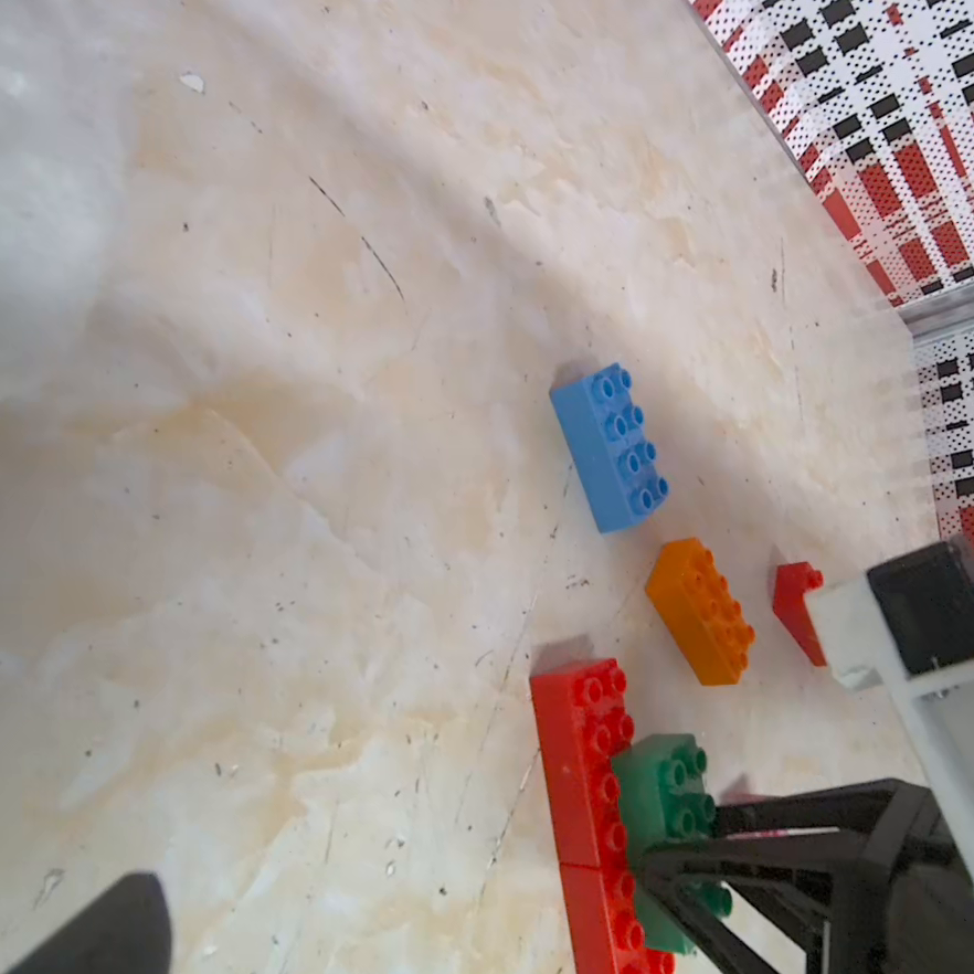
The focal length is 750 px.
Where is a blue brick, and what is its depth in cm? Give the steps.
Location: (601, 419)
Edges: (587, 376), (638, 522)
Size in pixels = √((638 − 587)² + (522 − 376)²) = 155 px
True size ≈ 6.2 cm
Depth = focal length × true size / size in pixels = 750 × 6.2 / 155 = 30.0 cm
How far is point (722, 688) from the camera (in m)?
0.39
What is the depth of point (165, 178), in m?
0.21
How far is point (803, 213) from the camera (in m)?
0.65
